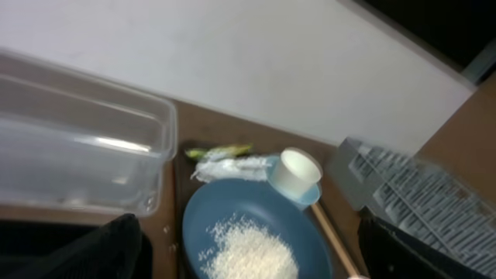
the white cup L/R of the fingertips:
Right.
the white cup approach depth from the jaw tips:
10 in.
